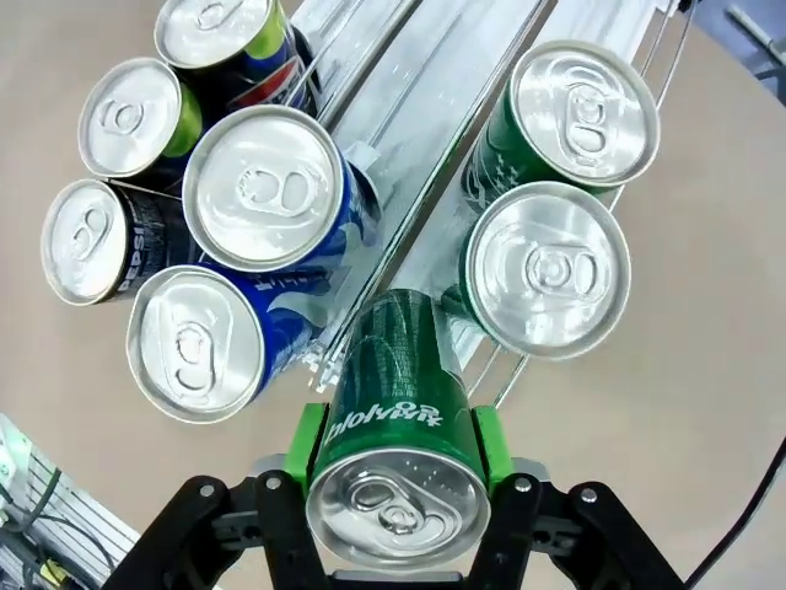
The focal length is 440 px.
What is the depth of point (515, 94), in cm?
12.1
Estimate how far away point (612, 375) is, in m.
0.266
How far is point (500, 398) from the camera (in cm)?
26.8
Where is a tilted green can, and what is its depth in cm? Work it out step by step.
Location: (389, 369)
Endpoints: (324, 429), (473, 429)
Size in pixels = 473 - 324 = 149 px
Real size: about 4.1 cm
Distance from the camera = focal length * real size / size in pixels = 440 * 4.1 / 149 = 12.1 cm
